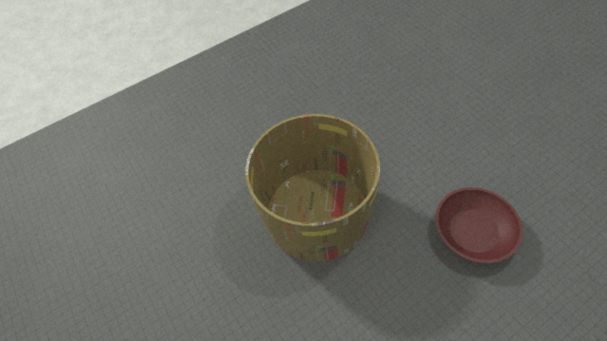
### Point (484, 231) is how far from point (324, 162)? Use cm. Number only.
17.7

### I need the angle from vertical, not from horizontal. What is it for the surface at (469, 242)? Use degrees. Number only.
90

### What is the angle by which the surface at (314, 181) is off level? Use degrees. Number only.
0

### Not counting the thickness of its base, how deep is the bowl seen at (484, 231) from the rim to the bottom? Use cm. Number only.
1.6

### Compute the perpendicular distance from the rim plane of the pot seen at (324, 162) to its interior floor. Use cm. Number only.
8.7

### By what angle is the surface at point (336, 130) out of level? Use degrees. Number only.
88

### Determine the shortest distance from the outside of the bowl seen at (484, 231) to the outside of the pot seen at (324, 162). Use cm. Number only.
6.1

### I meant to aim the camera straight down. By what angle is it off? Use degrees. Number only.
34

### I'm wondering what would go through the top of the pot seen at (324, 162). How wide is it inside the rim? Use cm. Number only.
11.6

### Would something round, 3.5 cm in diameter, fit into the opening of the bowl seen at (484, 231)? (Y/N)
Y

